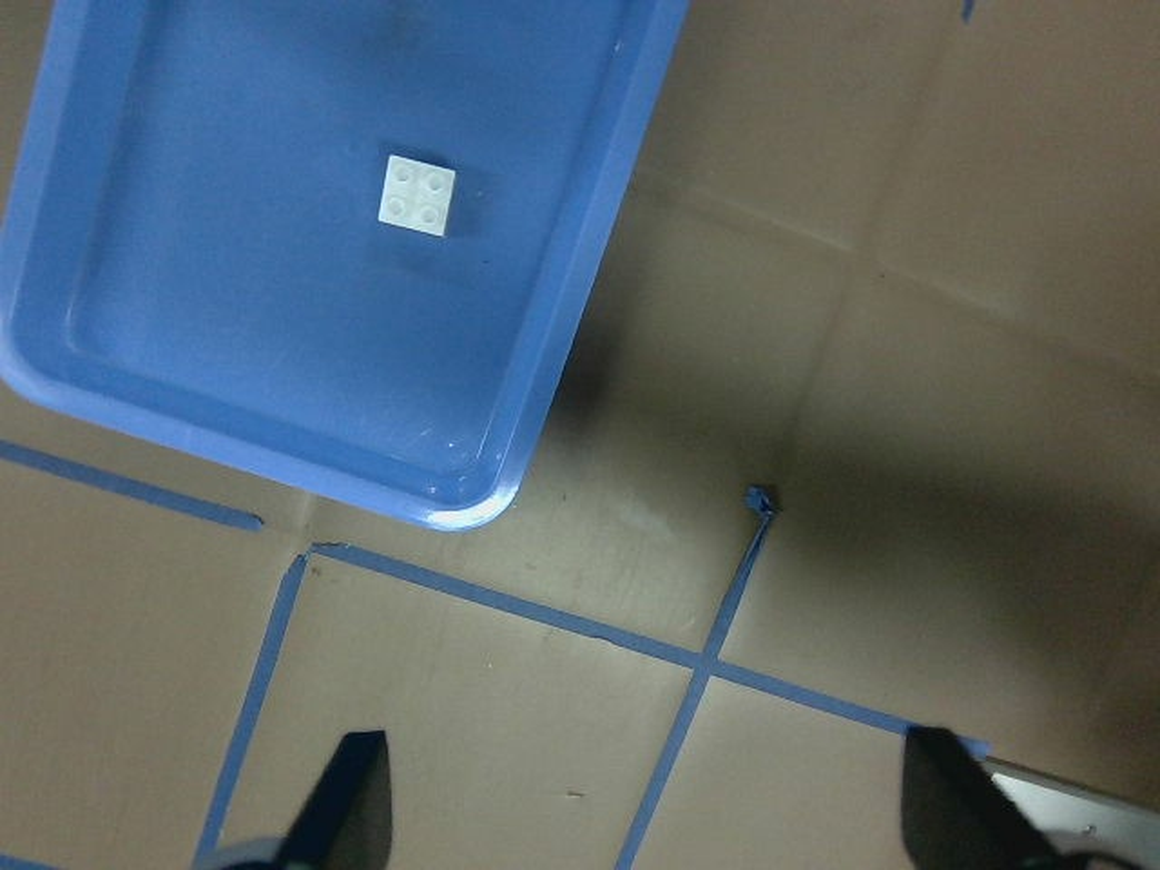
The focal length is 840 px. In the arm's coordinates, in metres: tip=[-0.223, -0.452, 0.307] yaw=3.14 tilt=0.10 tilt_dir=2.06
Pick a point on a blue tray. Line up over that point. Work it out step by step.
Blue tray: pixel (211, 298)
Going straight down, the gripper lands at: (582, 436)
Error right in the picture ≈ -0.191 m
Error up in the picture ≈ 0.078 m
Picture right, in the arm's axes = (cos(yaw), sin(yaw)) = (cos(3.14), sin(3.14)) = (-1.000, 0.002)
Picture up, in the arm's axes = (-sin(yaw), cos(yaw)) = (-0.002, -1.000)
Move = error right · picture right + error up · picture up = -0.191 · (-1.000, 0.002) + 0.078 · (-0.002, -1.000) = (0.191, -0.078) m
New position = tip + move = (-0.223, -0.452) + (0.191, -0.078) = (-0.032, -0.530) m
Length of the move = √(0.191² + (-0.078)²) = 0.206 m
Lined up to begin with (within 0.02 m)? 0.206 ≥ 0.02, so no
